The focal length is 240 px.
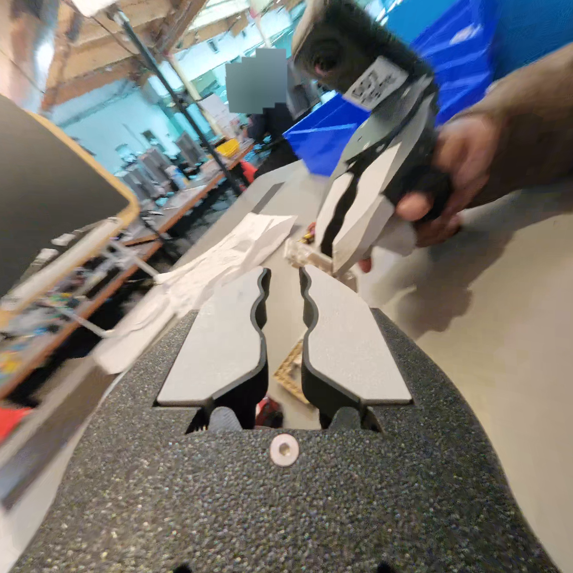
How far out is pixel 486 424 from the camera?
144 millimetres

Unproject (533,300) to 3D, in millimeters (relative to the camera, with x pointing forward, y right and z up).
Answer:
(175, 180, -10)

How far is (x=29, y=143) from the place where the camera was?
0.406 meters

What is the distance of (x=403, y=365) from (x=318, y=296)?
4.1 cm

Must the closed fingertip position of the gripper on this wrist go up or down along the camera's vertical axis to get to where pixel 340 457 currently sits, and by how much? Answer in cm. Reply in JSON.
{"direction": "down", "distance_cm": 4.4}

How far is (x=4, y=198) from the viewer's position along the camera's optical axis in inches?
14.77

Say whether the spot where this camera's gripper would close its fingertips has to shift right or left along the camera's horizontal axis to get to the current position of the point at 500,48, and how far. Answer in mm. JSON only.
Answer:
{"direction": "right", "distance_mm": 518}

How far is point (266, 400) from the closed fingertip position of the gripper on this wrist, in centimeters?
11.4

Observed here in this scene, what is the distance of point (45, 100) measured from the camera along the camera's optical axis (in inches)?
170.13

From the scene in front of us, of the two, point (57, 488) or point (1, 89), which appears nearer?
point (57, 488)

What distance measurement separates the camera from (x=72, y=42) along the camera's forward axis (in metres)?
3.829

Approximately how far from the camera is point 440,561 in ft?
0.121

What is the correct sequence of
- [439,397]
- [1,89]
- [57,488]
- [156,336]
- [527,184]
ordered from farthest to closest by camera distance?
[1,89] > [156,336] > [57,488] > [527,184] > [439,397]

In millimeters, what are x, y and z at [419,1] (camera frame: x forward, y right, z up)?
(614, 341, 728)

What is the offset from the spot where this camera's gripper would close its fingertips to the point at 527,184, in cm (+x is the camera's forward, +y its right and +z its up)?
(6.8, 21.3, 8.0)

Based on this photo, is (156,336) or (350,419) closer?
(350,419)

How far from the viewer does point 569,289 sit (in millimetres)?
169

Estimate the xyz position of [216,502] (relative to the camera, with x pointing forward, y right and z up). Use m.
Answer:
(0.043, -0.012, -0.038)

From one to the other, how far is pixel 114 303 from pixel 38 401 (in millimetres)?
712

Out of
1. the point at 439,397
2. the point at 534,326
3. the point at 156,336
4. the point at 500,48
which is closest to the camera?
the point at 439,397

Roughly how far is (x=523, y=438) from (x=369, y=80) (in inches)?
9.92

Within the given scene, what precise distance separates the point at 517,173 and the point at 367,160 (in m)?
0.128

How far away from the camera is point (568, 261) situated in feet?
0.593

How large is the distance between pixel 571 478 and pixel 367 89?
26.7 cm

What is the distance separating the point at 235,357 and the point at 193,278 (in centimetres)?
43.3

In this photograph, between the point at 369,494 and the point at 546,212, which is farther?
the point at 546,212

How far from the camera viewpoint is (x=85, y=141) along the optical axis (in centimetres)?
485.0
